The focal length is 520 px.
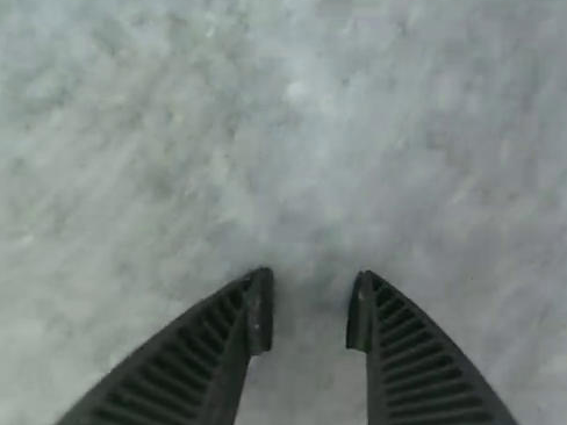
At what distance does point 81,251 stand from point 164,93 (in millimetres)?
37

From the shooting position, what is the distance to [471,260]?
12.8cm

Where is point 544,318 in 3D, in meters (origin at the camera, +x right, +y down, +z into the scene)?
(0.068, 0.028, 0.135)

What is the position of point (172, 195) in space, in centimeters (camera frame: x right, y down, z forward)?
(-2.3, -0.4, 11.2)

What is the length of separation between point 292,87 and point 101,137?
0.132 ft

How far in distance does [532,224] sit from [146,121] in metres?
0.095

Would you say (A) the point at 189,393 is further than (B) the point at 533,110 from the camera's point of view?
No

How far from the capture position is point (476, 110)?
120 mm

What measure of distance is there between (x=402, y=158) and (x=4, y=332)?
0.093m

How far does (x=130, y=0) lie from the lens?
10.3 centimetres

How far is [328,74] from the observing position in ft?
0.369

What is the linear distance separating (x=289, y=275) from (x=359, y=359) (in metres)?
0.028

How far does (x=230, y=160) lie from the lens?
0.112m

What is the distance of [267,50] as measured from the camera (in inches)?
4.30

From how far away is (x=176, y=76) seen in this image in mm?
107

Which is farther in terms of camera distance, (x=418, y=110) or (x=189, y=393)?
(x=418, y=110)

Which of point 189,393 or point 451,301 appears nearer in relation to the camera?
point 189,393

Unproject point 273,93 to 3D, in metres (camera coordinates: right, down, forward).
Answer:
(-0.002, -0.025, 0.111)

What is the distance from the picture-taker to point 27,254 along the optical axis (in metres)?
0.109

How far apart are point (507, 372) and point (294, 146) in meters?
0.083

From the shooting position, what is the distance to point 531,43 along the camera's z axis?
4.71 inches
